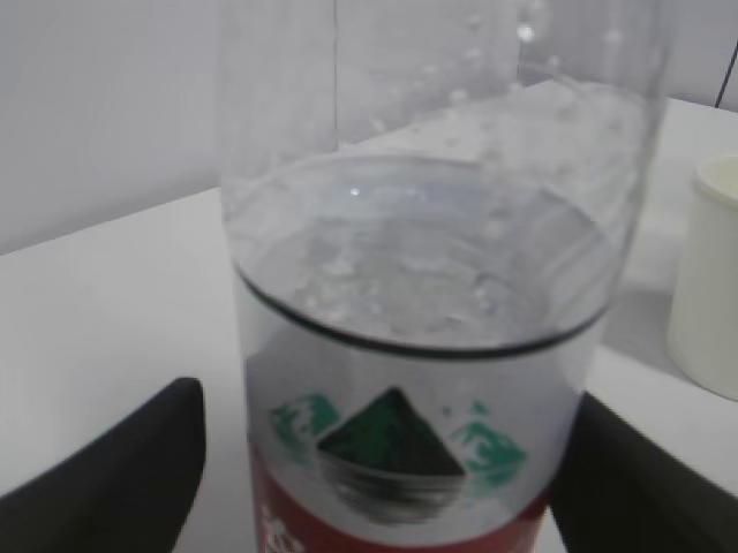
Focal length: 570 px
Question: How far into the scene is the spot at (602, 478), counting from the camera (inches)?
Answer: About 3.7 in.

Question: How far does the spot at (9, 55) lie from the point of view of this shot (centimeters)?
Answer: Approximately 28.0 cm.

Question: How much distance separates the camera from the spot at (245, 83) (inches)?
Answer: Maybe 15.2 in.

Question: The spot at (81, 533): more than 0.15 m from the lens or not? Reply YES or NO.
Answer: NO

